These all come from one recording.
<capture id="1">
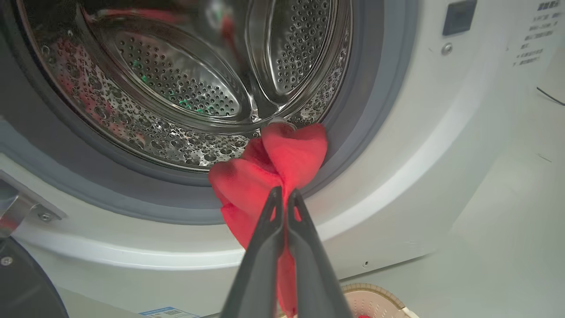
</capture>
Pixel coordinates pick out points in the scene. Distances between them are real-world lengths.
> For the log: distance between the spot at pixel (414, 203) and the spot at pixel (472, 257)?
0.367 meters
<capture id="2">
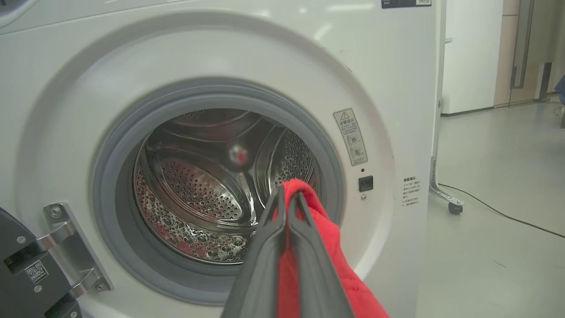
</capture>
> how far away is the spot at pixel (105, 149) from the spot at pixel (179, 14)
0.163 meters
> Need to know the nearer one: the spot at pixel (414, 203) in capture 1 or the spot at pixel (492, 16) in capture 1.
the spot at pixel (492, 16) in capture 1
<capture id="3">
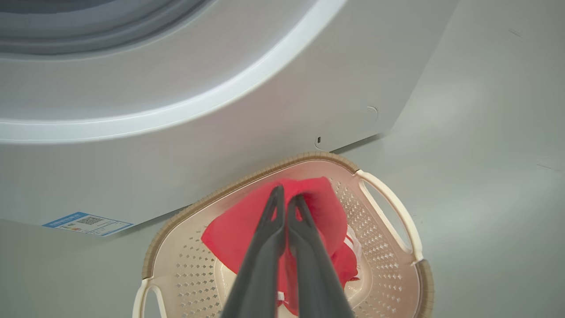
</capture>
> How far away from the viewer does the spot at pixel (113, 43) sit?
0.152 meters
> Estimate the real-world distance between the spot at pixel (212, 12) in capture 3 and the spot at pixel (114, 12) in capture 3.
0.066 meters
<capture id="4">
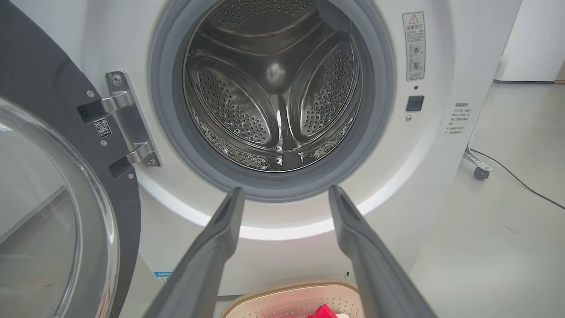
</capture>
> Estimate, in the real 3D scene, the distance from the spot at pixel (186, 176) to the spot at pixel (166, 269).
0.235 meters
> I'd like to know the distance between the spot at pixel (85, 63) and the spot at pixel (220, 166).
0.211 meters
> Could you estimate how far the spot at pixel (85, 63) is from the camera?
0.241 meters
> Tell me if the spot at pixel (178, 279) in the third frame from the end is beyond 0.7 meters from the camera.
no
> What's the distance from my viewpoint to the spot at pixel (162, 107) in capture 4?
0.291 meters
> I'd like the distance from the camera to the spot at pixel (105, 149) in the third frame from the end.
0.234 meters
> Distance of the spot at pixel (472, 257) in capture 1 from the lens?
0.479 meters
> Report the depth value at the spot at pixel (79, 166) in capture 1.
0.190 meters
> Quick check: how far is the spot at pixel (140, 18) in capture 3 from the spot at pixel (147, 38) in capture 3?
0.013 meters
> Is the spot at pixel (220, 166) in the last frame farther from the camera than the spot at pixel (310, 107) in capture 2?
yes
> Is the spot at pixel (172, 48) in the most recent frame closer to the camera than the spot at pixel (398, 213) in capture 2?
yes
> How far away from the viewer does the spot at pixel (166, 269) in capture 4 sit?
0.440 meters
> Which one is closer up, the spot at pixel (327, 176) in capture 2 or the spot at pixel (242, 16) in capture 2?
the spot at pixel (242, 16) in capture 2
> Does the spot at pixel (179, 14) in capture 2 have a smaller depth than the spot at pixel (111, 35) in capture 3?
no
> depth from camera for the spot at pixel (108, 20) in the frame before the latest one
0.143 meters
